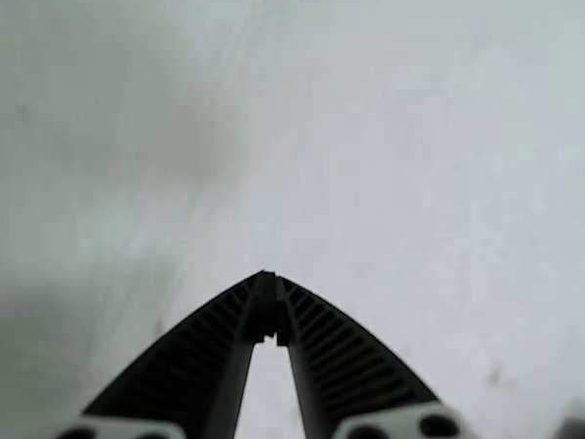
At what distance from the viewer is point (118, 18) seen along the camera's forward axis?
15.0cm

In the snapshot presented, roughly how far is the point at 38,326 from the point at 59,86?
8.4 centimetres

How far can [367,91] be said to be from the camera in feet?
0.521

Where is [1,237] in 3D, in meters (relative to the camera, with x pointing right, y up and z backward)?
(-0.101, -0.006, -0.155)

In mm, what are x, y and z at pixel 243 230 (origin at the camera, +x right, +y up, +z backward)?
(-18, -4, -161)

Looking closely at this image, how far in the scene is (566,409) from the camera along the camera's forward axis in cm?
17.9

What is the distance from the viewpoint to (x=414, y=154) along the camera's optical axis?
0.163m

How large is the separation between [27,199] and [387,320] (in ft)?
0.445

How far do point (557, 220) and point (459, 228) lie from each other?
3.9 centimetres

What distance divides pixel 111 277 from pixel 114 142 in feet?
0.156

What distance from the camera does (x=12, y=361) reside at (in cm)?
16.0

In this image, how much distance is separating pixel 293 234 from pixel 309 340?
0.214 feet

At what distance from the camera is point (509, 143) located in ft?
0.541

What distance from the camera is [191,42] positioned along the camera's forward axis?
15.2cm

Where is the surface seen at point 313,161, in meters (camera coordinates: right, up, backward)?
(0.008, 0.021, -0.160)

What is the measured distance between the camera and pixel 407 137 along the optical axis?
162mm

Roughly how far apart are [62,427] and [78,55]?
12.2 centimetres

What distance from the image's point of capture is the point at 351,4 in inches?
6.10
